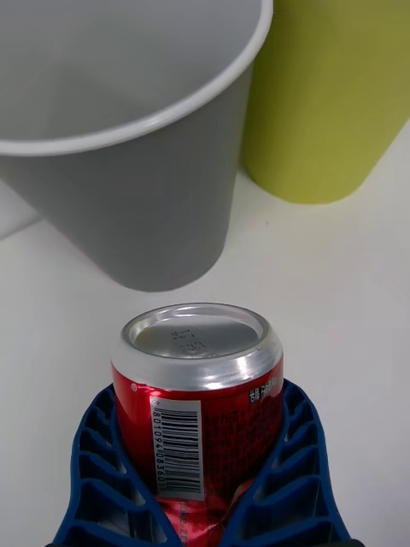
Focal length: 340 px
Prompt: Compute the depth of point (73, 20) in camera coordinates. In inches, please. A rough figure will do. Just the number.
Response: 10

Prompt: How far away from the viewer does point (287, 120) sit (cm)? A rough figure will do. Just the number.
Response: 30

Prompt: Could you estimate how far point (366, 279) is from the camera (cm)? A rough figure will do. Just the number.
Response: 35

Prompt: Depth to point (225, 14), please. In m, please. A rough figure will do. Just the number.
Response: 0.23

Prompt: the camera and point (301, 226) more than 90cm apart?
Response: no

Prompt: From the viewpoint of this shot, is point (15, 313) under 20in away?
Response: yes

